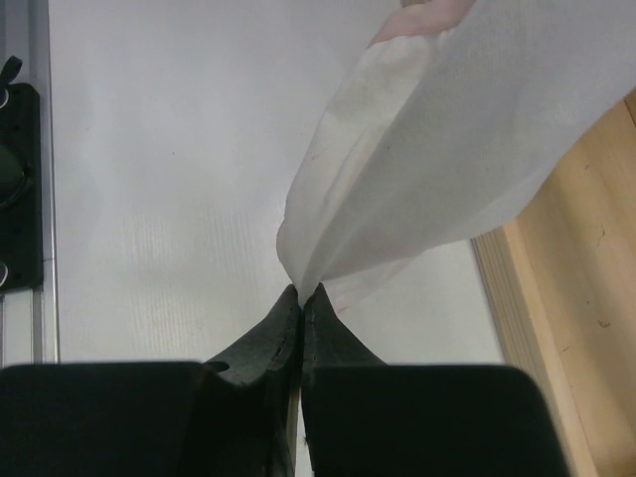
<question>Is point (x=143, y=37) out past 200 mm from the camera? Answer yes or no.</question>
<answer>yes</answer>
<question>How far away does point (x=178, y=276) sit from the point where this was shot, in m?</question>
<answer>0.340 m</answer>
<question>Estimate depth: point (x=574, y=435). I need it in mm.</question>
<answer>281 mm</answer>
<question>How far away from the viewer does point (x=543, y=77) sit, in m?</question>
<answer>0.122 m</answer>
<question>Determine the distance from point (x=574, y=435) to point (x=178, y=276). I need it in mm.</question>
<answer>332 mm</answer>
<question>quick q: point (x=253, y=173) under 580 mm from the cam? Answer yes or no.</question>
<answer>yes</answer>
